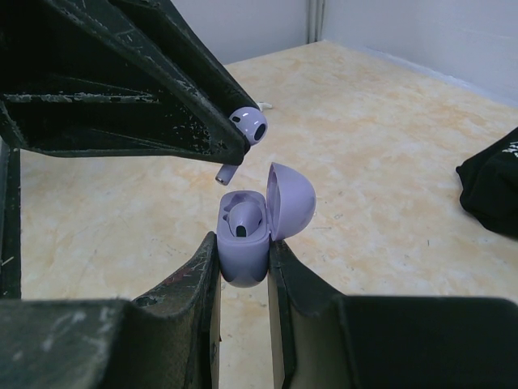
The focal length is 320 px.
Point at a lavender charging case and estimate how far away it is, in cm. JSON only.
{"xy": [251, 219], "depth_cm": 12.0}
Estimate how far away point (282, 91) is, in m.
0.591
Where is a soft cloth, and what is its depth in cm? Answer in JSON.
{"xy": [488, 174], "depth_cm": 30.9}
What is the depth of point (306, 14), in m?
0.811
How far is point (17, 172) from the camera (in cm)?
44.9
